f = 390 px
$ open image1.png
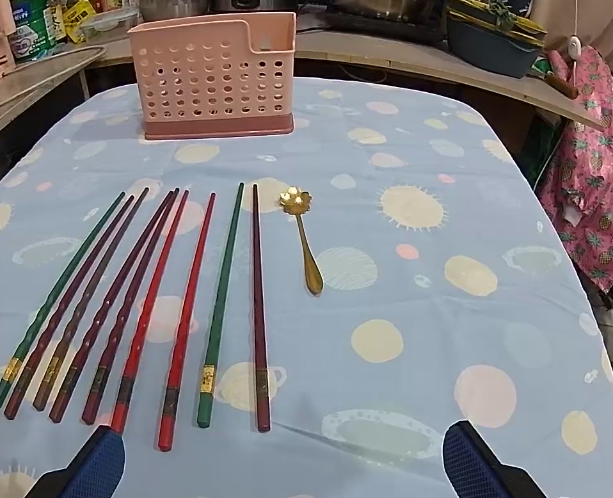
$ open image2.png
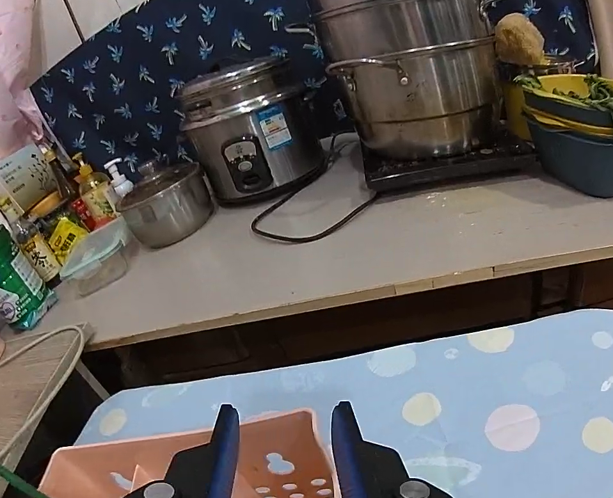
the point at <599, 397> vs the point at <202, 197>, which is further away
The point at <202, 197>
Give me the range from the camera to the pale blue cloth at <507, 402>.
11.5 inches
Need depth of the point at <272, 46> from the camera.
33.1 inches
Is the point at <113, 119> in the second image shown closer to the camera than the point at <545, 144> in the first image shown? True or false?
False
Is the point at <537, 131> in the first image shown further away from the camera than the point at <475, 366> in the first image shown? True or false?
True
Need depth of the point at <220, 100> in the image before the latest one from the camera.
17.1 inches
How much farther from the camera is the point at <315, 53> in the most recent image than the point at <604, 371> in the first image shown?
23.7 inches
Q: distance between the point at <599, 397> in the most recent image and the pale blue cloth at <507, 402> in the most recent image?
3.5 inches
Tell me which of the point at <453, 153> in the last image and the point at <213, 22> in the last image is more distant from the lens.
The point at <213, 22> in the last image
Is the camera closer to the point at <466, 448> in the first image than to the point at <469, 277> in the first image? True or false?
True
